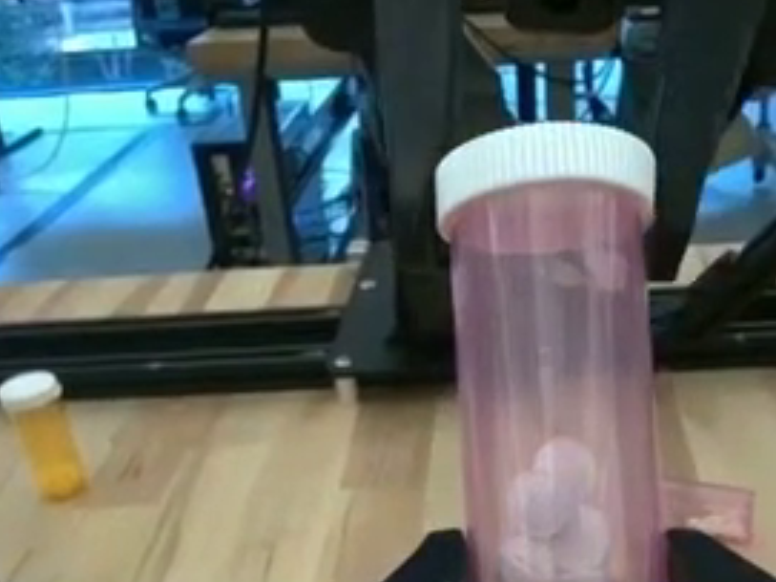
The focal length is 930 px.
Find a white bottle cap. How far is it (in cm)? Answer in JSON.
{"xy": [565, 150], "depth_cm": 9.9}
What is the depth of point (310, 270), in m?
0.686
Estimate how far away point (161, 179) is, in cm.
361.6
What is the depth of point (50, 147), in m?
4.157
